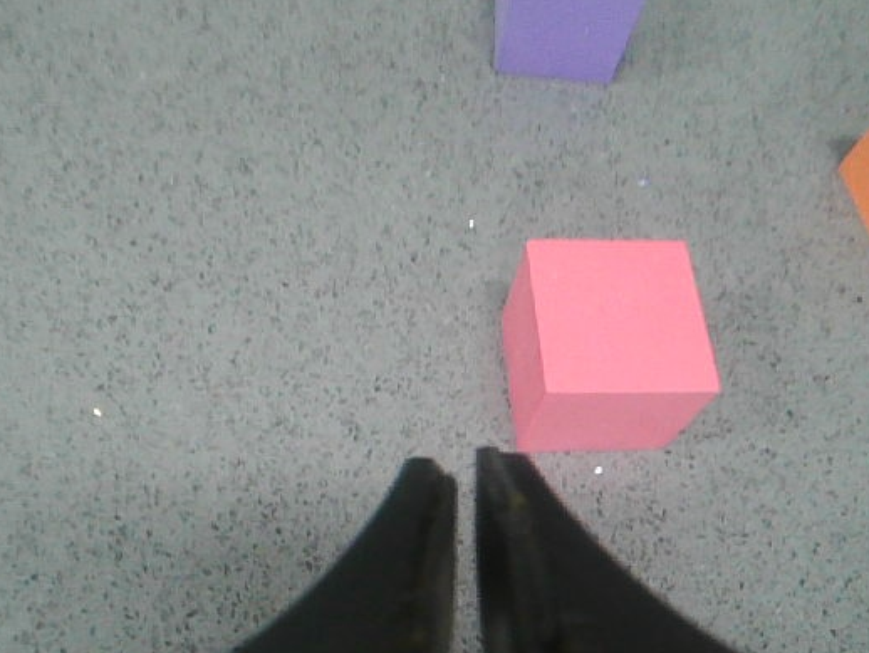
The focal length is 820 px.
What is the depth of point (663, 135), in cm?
41.1
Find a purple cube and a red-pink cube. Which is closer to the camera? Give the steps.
Purple cube: pixel (569, 10), depth ≈ 38.1 cm
Red-pink cube: pixel (609, 360), depth ≈ 27.7 cm
Compare the depths: 27.7 < 38.1
Closer: red-pink cube
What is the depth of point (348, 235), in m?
0.36
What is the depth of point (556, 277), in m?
0.29
